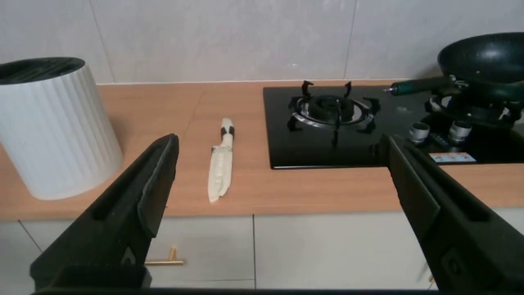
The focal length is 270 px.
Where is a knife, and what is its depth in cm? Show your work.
Location: (220, 159)
Opposite edges: (210, 159), (232, 161)
Apparent span = √((232 - 210)² + (161 - 159)²) = 22 px
Real span ≈ 4.2 cm
Depth = focal length × real span / apparent span = 270 × 4.2 / 22 = 51.5 cm
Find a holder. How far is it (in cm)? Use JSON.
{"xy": [53, 127], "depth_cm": 38.2}
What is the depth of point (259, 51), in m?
0.872
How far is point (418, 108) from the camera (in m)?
0.729
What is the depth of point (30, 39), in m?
0.837
